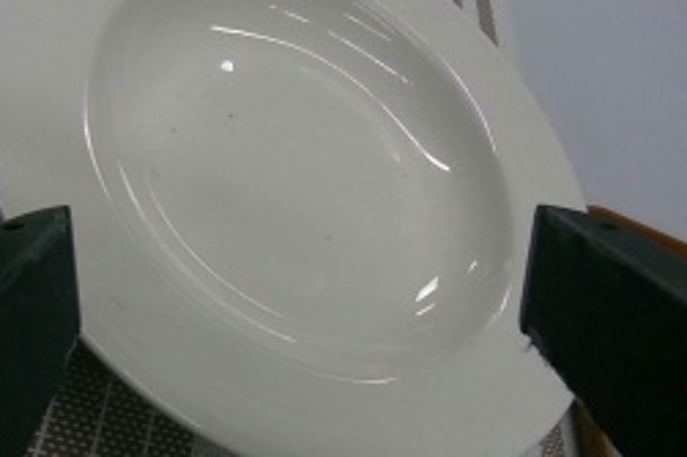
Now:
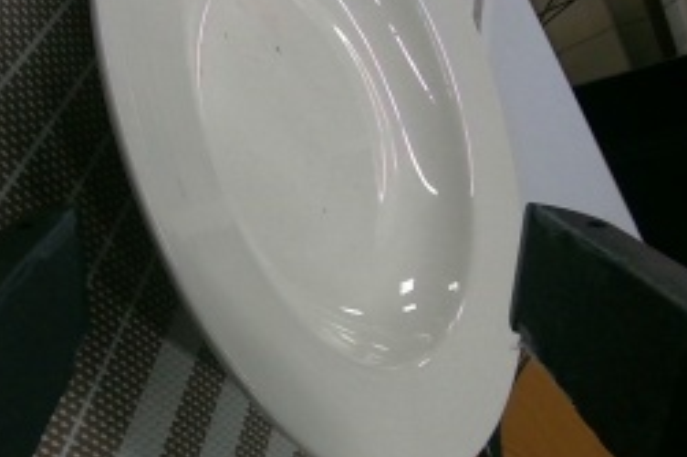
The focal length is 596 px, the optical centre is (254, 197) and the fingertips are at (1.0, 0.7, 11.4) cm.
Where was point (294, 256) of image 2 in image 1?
[304, 294]
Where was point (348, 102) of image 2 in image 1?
[325, 123]
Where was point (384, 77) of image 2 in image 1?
[357, 80]
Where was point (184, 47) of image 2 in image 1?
[101, 186]
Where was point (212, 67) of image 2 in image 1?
[165, 162]
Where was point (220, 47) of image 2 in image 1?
[168, 143]
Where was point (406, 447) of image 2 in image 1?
[445, 447]
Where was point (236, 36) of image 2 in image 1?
[184, 126]
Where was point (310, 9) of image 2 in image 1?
[253, 64]
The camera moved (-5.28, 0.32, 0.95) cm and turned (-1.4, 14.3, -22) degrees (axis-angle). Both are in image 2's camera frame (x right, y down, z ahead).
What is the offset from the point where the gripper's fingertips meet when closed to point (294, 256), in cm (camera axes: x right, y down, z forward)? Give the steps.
In image 1: (304, 294)
Lens distortion: small
With the camera's turn undone = (304, 294) rotated by (1.4, -14.3, 22) degrees = (120, 264)
Disparity in x = 120 - 294 = -174 px
Pixels from centre = 120 - 254 = -134 px
Depth = (focal length * move right - pixels from centre * move ahead) / disparity = (596 * (-5.28) - (-134) * 0.95) / (-174) = (-3146.88 - (-127.3)) / (-174) = -3019.58 / (-174) = 17.4 cm
Right of the camera = (x - centre x) * depth / focal length = (294 - 254) * 17.4 / 596 = 1.2 cm
Down from the camera = (y - centre y) * depth / focal length = (256 - 197) * 17.4 / 596 = 1.7 cm
Offset = (right, down, depth) - fingertips = (1.2, 1.7, 17.4) - (1.0, 0.7, 11.4) = (0.2, 1.0, 6.0) cm
Would the fingertips close on that exact spot? no
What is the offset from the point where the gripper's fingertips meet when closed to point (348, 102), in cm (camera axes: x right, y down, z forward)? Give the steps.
In image 1: (325, 123)
Lens distortion: small
With the camera's turn undone = (325, 123) rotated by (1.4, -14.3, 22) degrees = (205, 112)
Disparity in x = 205 - 348 = -143 px
Pixels from centre = 205 - 254 = -49 px
Depth = (focal length * move right - pixels from centre * move ahead) / disparity = (596 * (-5.28) - (-49) * 0.95) / (-143) = (-3146.88 - (-46.55)) / (-143) = -3100.33 / (-143) = 21.7 cm
Right of the camera = (x - centre x) * depth / focal length = (348 - 254) * 21.7 / 596 = 3.4 cm
Down from the camera = (y - centre y) * depth / focal length = (102 - 197) * 21.7 / 596 = -3.5 cm
Offset = (right, down, depth) - fingertips = (3.4, -3.5, 21.7) - (1.0, 0.7, 11.4) = (2.4, -4.2, 10.3) cm
Would the fingertips close on that exact spot? no
